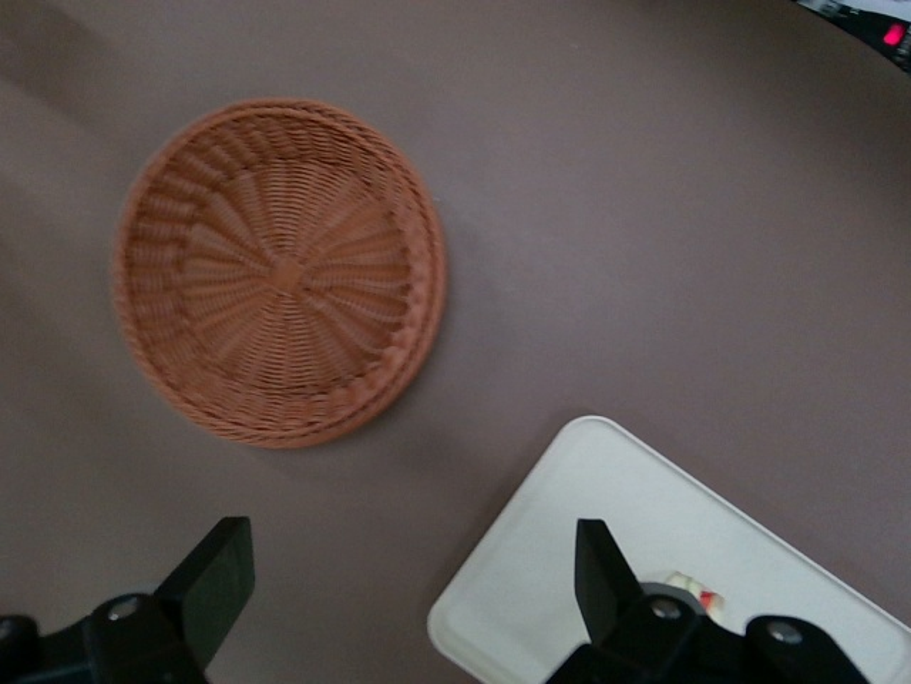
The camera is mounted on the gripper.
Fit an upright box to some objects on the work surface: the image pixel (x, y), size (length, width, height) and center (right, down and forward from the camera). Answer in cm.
1. brown wicker basket: [281, 264]; [28.1, 27.9, 6.0]; [-14.9, -5.6, 48.9] cm

